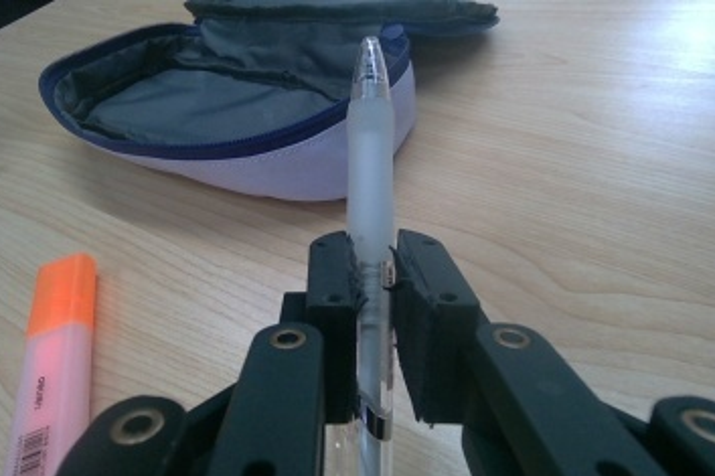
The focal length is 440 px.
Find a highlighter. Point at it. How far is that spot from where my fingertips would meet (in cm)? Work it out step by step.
Where the fingertips would meet: at (370, 268), depth: about 11.2 cm
Highlighter: at (51, 414), depth: about 15.1 cm
Forward = object depth - fingertip depth = 15.1 - 11.2 = 3.9 cm
Right of the fingertips: about -10.7 cm
Down from the fingertips: about 5.3 cm
Distance = sqrt(forward^2 + right^2 + down^2) = sqrt(3.9^2 + (-10.7)^2 + 5.3^2) = 12.6 cm
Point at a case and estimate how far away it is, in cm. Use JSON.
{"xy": [209, 96], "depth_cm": 28.9}
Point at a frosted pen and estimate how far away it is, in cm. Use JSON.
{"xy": [369, 106], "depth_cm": 10.0}
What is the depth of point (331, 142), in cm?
18.3
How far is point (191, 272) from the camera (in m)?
0.203
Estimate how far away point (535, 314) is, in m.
0.160
